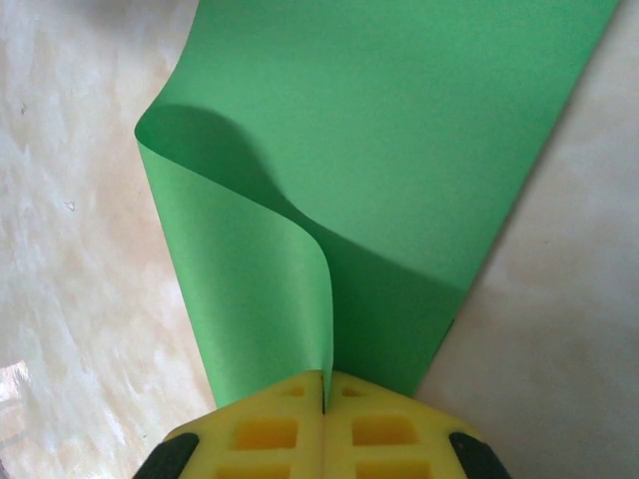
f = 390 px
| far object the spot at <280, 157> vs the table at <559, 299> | spot at <280, 157> |
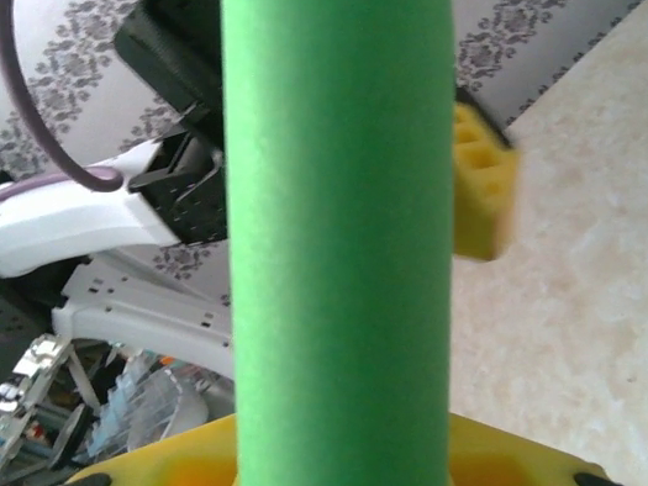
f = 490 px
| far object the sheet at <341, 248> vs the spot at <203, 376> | spot at <203, 376> |
